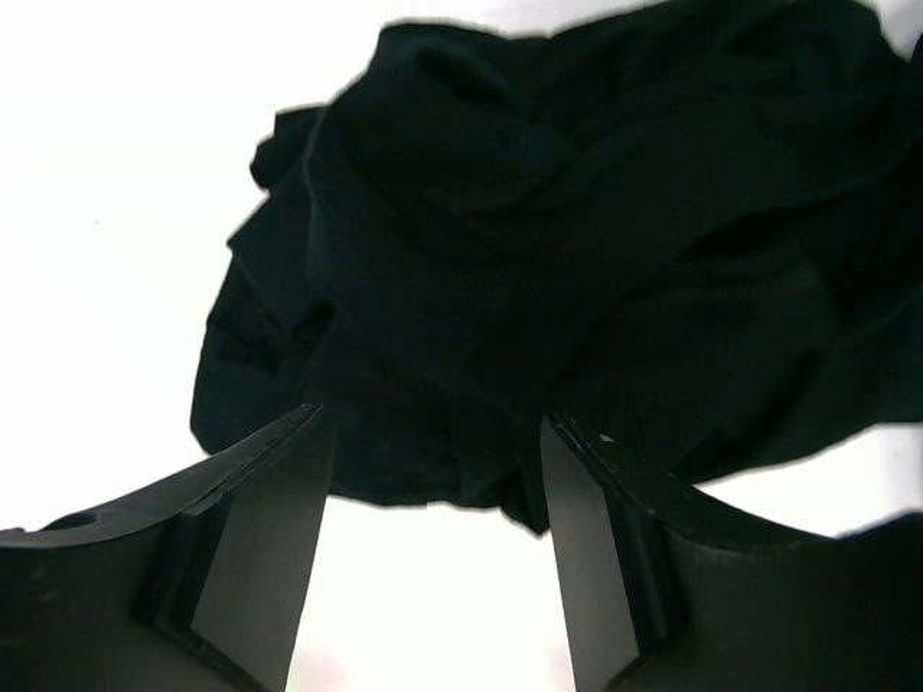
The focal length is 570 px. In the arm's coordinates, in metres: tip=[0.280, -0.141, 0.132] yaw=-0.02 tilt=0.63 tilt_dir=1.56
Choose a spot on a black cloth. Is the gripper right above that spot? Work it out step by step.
Black cloth: pixel (639, 222)
Where the gripper would land: (446, 327)
Offset right in the picture ~ 0.051 m
Offset up in the picture ~ 0.051 m
Picture right, in the arm's axes = (cos(yaw), sin(yaw)) = (cos(-0.02), sin(-0.02)) = (1.000, -0.020)
Picture up, in the arm's axes = (-sin(yaw), cos(yaw)) = (0.020, 1.000)
Move = offset right * picture right + offset up * picture up = 0.051 * (1.000, -0.020) + 0.051 * (0.020, 1.000) = (0.052, 0.050) m
Target = tip + move = (0.280, -0.141) + (0.052, 0.050) = (0.332, -0.091) m
Distance to move = sqrt(0.052**2 + 0.050**2) = 0.072 m
Lined up (within 0.02 m)? 0.072 >= 0.02, so no
